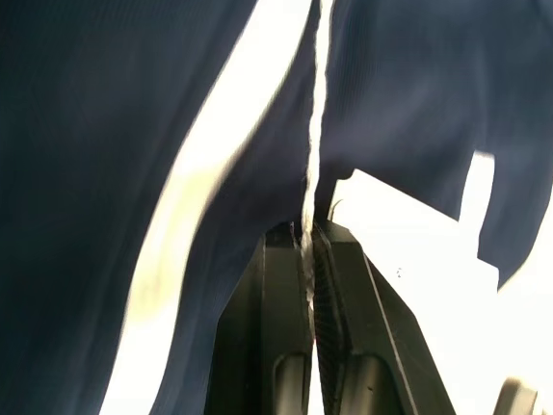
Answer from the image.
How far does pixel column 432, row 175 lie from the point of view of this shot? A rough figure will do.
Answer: 13 centimetres
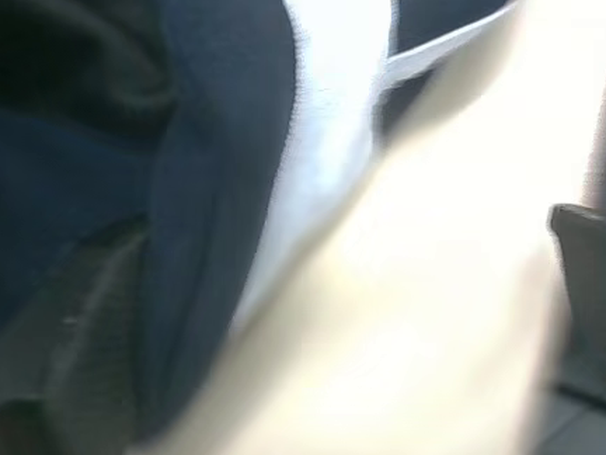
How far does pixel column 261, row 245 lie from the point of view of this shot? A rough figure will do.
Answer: 10 centimetres
